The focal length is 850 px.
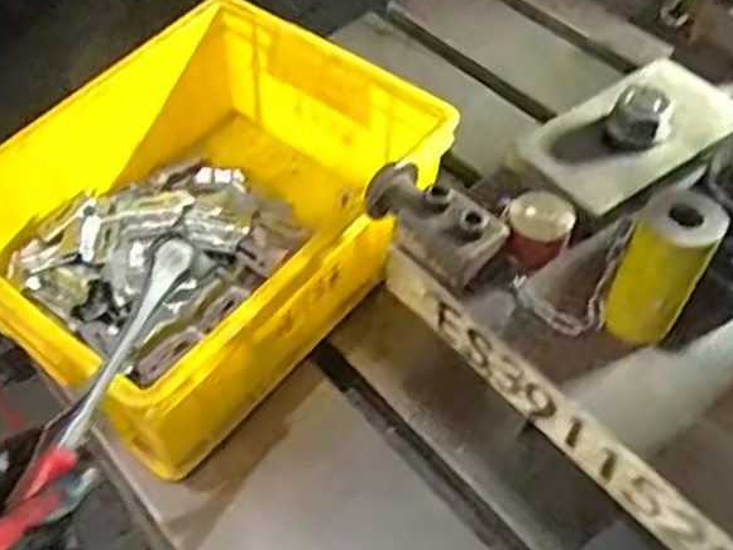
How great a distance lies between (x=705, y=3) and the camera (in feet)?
2.331

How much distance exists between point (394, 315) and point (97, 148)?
287 millimetres

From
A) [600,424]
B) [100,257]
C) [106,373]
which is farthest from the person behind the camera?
[100,257]

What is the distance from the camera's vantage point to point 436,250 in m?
0.541

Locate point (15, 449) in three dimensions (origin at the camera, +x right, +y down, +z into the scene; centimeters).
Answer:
(-19.1, 9.6, 44.3)

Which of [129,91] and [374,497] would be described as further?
[129,91]

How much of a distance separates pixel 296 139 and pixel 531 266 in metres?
0.283

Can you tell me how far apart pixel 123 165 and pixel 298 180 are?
163mm

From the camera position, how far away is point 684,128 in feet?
2.026

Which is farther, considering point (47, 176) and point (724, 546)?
point (47, 176)

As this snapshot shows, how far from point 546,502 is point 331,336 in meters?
0.200

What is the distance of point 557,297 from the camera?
56.0cm

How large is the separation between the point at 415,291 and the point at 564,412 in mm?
123

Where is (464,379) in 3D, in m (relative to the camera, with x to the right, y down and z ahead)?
(0.074, 0.080, 0.668)

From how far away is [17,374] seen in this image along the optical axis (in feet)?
2.615

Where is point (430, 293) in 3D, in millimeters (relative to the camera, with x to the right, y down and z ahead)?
(41, 13, 575)

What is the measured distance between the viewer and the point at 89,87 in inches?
26.47

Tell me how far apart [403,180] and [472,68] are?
0.366 meters

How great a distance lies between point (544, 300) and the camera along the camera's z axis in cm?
55.7

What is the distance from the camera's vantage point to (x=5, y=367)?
30.83 inches

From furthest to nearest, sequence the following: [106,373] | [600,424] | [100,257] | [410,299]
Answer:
[100,257] → [410,299] → [600,424] → [106,373]

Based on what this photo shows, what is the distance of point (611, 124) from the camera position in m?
0.605

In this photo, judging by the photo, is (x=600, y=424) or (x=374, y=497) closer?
(x=600, y=424)
